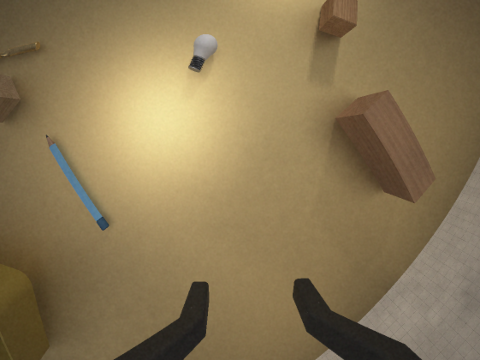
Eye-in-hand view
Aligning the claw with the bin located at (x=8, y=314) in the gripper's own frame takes 26.8 cm left and 10.9 cm down.
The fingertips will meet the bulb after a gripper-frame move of 3.0 cm left, 14.0 cm up and 12.3 cm forward.
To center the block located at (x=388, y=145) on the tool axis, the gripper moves 12.2 cm right and 6.5 cm up.
